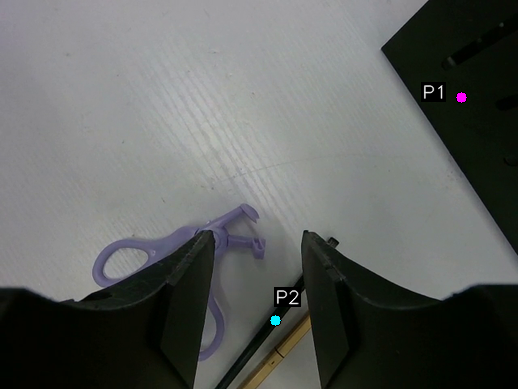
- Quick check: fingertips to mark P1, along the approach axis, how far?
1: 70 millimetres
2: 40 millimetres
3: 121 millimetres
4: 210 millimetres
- 1
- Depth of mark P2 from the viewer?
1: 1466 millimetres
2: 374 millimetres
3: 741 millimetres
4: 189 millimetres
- 4
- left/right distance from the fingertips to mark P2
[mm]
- Right: 12 millimetres.
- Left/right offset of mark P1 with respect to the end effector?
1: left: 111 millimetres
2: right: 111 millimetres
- 2
